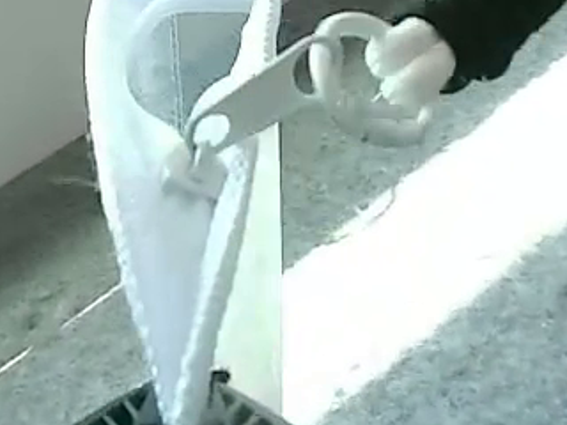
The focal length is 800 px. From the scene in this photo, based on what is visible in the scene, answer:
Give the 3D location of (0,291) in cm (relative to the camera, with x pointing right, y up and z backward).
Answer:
(-23.2, -6.4, -63.6)

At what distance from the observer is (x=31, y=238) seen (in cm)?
67.5

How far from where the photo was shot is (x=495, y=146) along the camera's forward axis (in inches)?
24.33

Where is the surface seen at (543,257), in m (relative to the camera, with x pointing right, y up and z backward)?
(0.165, -0.030, -0.534)

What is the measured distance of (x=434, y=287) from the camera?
1.749 ft

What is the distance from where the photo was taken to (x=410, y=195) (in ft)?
1.965

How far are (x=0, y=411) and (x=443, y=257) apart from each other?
1.066 ft

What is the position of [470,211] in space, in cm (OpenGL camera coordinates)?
(12.8, 0.0, -57.5)

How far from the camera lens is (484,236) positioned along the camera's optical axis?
55.6cm

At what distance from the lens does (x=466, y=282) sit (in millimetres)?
530

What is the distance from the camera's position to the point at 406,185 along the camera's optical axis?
60.8 centimetres

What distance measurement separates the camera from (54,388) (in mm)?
547

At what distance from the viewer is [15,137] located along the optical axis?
778 millimetres
